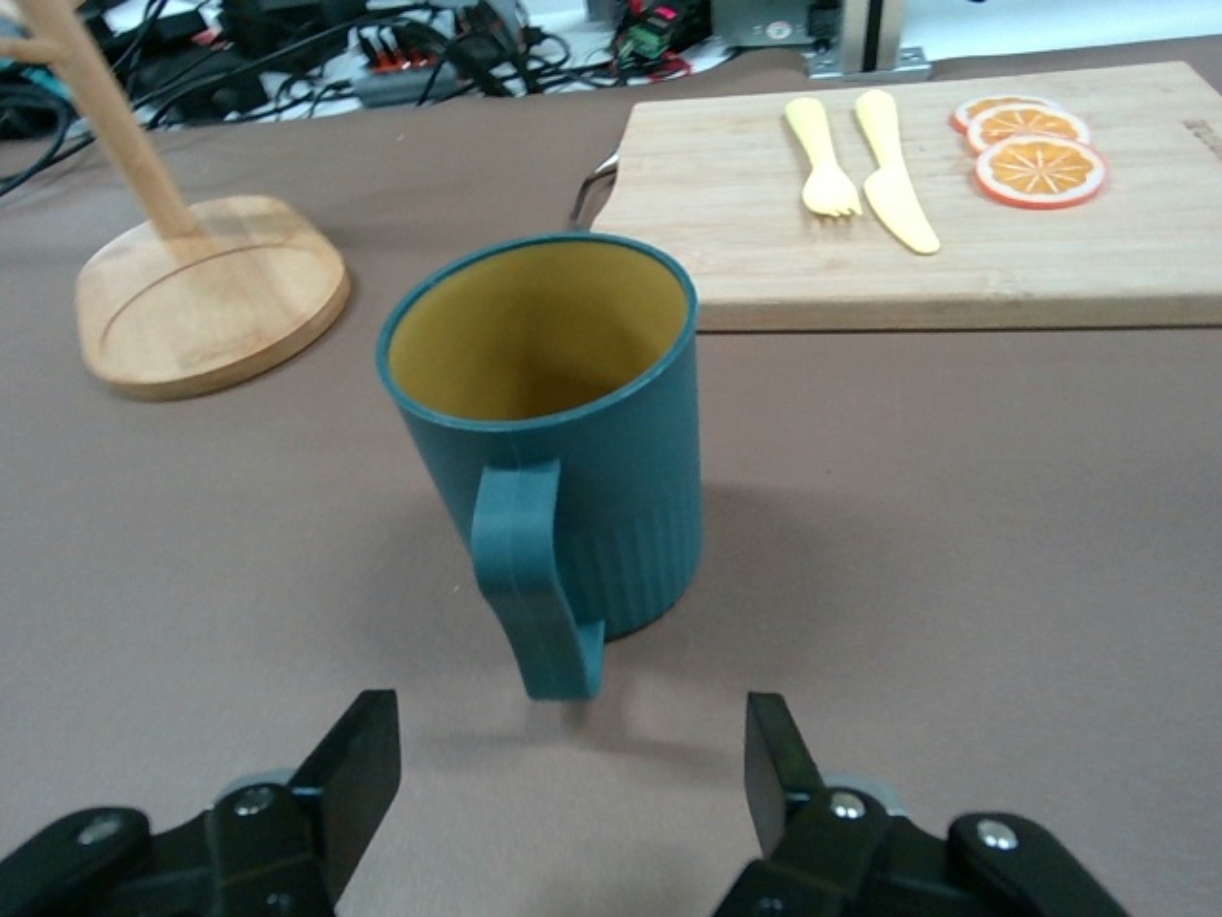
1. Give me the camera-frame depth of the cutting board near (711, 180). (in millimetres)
404
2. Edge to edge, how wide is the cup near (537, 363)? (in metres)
0.072
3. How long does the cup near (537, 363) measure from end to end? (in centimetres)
12.3
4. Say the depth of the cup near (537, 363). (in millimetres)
250
